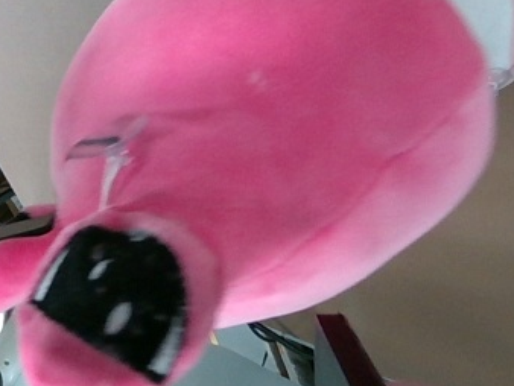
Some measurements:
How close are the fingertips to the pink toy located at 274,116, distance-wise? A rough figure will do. 70mm
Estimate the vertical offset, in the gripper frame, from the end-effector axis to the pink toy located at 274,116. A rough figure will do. up by 57mm
